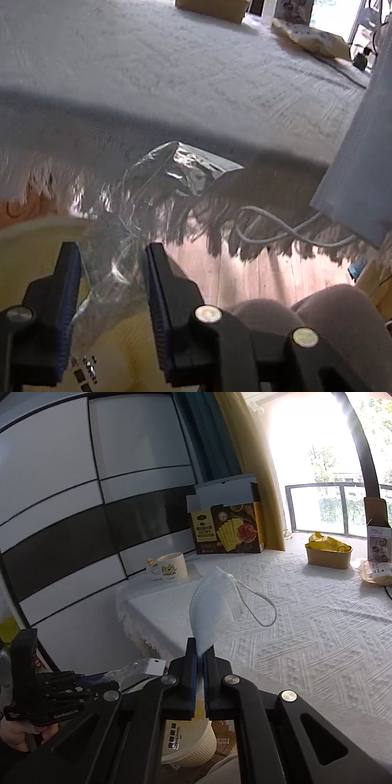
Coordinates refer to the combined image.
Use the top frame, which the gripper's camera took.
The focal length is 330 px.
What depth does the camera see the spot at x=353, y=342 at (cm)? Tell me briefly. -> Approximately 35 centimeters.
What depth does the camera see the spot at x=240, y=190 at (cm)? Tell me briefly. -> Approximately 27 centimeters.
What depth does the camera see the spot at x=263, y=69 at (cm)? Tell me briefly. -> Approximately 40 centimeters.
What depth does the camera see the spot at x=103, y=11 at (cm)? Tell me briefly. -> Approximately 43 centimeters.
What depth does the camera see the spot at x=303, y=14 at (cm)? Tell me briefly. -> Approximately 63 centimeters.
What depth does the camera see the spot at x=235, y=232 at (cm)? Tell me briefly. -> Approximately 30 centimeters.
